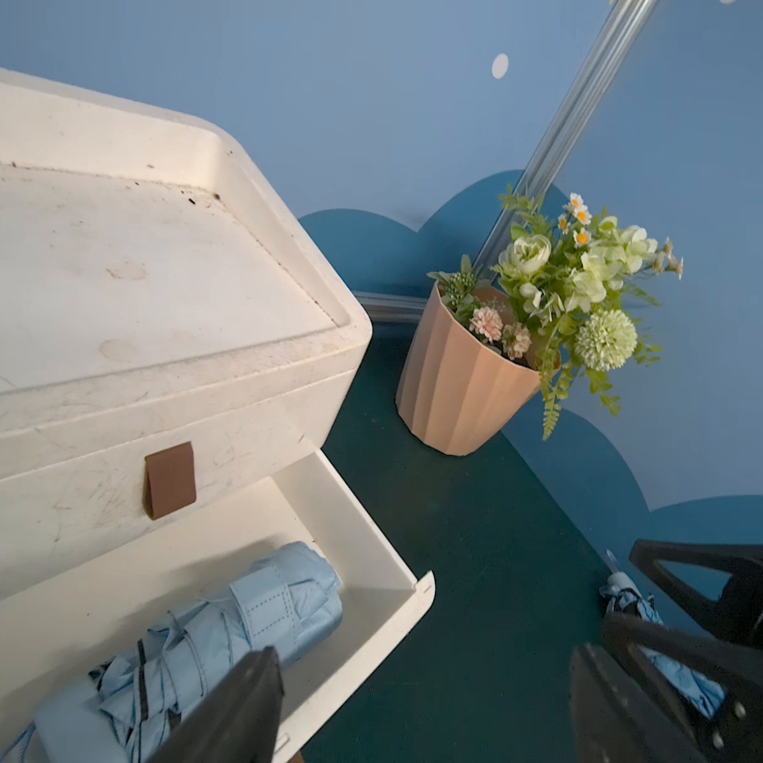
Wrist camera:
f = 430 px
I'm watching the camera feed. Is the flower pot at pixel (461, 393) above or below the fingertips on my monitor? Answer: above
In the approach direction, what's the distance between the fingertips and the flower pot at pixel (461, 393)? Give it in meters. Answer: 0.413
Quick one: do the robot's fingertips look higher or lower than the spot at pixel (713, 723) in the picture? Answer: higher
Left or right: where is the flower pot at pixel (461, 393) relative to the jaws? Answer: right
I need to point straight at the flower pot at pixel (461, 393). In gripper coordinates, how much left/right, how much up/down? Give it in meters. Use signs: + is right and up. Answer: [0.042, -0.135]
